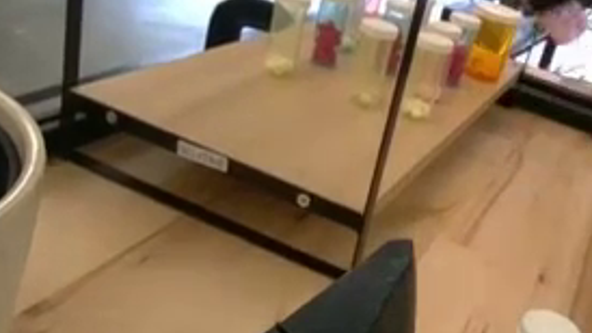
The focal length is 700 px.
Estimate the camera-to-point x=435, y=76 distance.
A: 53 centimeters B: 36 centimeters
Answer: A: 53 centimeters
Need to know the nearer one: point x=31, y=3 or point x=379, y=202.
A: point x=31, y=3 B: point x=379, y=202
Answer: B: point x=379, y=202
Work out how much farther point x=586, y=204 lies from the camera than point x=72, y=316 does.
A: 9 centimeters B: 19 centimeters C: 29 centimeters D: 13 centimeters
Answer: B: 19 centimeters
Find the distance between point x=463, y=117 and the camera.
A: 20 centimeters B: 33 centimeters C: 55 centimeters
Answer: C: 55 centimeters
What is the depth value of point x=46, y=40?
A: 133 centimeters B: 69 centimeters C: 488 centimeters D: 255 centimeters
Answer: D: 255 centimeters
